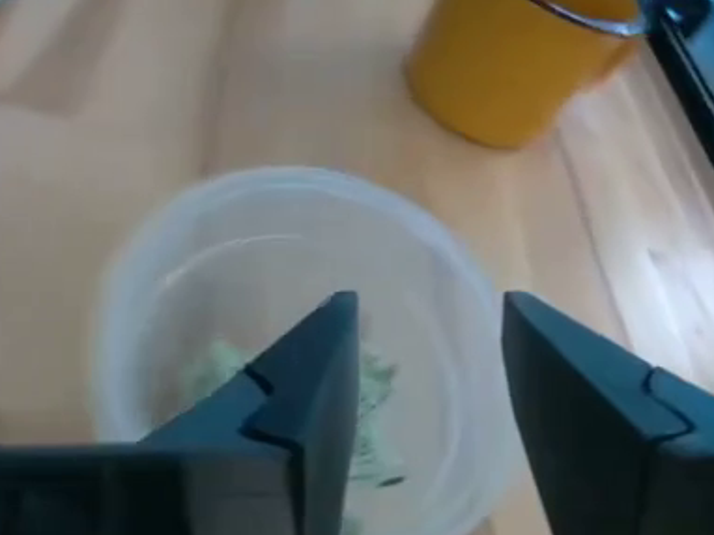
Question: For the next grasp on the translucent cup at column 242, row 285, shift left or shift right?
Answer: left

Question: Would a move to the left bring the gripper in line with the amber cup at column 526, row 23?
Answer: nope

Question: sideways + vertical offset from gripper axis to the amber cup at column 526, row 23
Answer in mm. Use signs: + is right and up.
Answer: (55, 41)

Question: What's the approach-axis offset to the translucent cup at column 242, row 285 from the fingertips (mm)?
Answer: 75

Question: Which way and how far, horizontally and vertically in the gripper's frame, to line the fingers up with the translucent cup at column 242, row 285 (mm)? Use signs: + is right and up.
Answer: (-56, -30)

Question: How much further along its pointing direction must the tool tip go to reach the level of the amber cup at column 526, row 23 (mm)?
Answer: 209

